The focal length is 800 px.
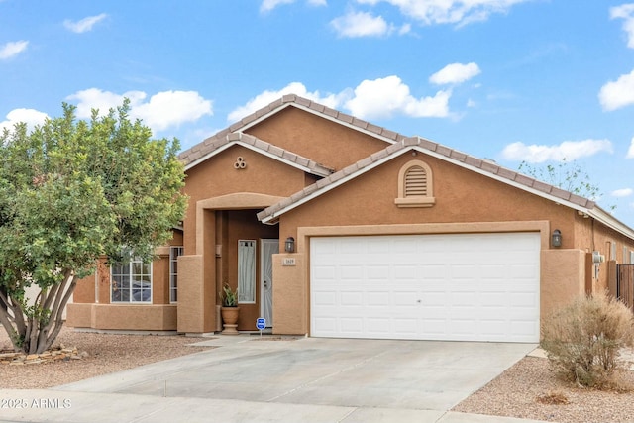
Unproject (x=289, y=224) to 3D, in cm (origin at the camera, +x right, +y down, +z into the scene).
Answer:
(-62, 29, 1820)

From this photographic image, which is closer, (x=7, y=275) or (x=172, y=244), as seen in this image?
(x=7, y=275)

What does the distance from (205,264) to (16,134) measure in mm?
5768

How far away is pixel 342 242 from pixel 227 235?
3799mm

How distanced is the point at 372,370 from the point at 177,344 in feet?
20.5

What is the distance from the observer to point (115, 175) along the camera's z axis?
15547 mm

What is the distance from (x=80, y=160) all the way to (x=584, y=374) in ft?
30.5

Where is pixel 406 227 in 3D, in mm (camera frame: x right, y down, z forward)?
(1914, 338, 17078)

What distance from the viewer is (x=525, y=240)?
53.7ft

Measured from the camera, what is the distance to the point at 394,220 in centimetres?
1725

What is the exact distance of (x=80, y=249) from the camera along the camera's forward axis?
14.2 metres

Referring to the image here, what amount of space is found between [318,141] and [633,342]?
11.3 metres

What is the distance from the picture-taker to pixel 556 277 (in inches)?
628

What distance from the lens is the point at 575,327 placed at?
11.1m

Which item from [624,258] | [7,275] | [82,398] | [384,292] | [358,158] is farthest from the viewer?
[624,258]

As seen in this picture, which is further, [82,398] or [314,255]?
[314,255]

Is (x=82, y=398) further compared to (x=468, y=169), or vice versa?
(x=468, y=169)

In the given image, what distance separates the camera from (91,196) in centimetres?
1420

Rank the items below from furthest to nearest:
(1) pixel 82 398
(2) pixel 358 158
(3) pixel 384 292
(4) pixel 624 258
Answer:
(4) pixel 624 258, (2) pixel 358 158, (3) pixel 384 292, (1) pixel 82 398

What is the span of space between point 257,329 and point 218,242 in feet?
7.92

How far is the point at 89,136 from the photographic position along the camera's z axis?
49.8ft

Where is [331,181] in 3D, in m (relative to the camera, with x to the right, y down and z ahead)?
(0.31, -0.65, 17.53)

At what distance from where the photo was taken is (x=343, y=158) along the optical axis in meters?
20.8
